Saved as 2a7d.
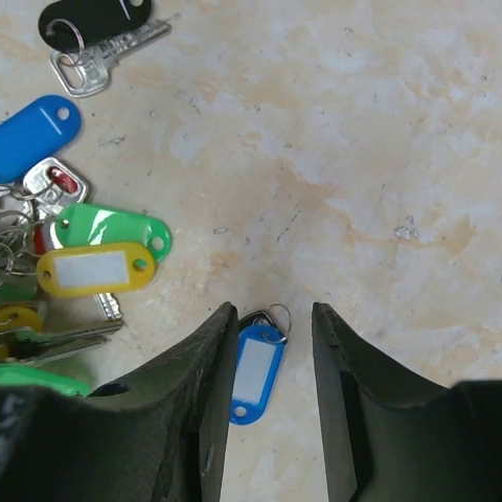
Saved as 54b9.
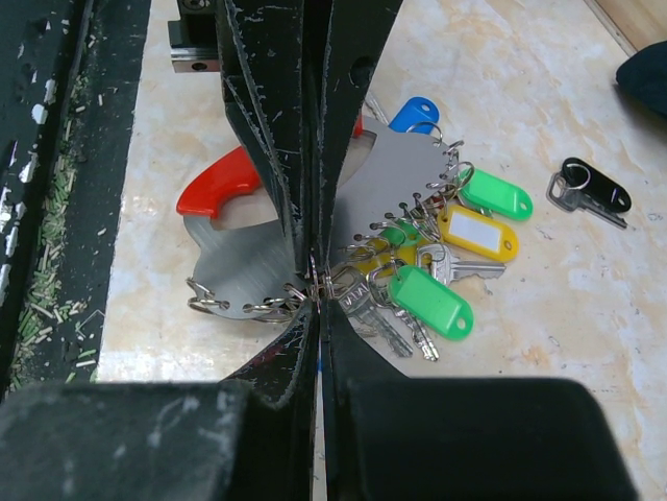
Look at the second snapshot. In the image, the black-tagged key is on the right.
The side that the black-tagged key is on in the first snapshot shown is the left.
